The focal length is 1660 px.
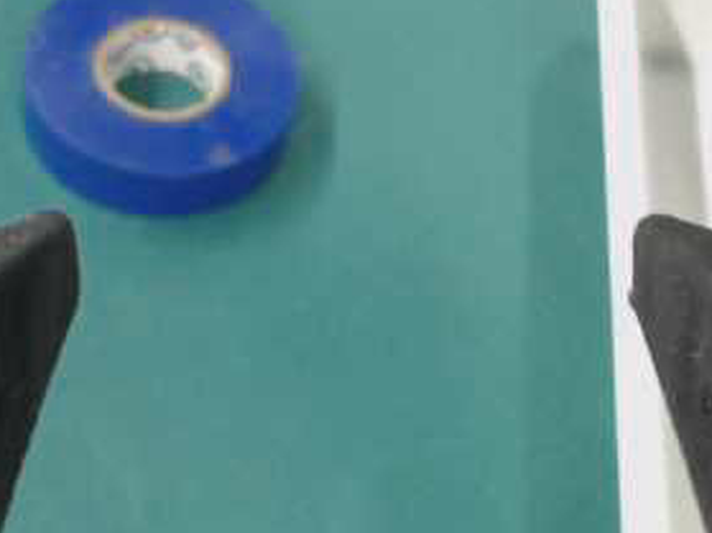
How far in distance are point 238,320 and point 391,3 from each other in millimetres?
128

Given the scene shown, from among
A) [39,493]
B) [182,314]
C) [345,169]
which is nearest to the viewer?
[39,493]

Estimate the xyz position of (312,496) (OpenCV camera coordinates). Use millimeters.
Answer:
(-10, 54, 393)

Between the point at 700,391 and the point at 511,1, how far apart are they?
38.2 centimetres

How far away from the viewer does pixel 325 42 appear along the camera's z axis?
483 millimetres

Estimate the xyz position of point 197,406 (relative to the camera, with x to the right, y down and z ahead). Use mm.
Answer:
(-38, 34, 402)

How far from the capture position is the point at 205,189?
0.43 m

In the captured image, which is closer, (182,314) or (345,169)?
(182,314)

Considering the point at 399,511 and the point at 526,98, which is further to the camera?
the point at 526,98

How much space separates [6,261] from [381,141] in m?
0.34

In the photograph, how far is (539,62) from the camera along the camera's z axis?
0.49 meters

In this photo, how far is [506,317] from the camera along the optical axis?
0.43 m

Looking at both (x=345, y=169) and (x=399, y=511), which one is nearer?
(x=399, y=511)

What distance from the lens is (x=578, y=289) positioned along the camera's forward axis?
444 millimetres

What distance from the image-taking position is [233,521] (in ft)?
1.26

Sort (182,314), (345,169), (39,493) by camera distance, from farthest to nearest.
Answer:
(345,169)
(182,314)
(39,493)

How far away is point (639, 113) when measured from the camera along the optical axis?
429mm

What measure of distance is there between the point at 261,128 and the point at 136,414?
86mm

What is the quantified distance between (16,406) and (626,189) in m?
0.29

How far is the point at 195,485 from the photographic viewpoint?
0.39 meters

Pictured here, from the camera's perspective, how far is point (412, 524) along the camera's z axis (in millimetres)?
394

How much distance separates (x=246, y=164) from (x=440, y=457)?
9.2 centimetres

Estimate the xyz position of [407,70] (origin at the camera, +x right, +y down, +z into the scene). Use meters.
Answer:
(0.015, -0.057, 0.483)
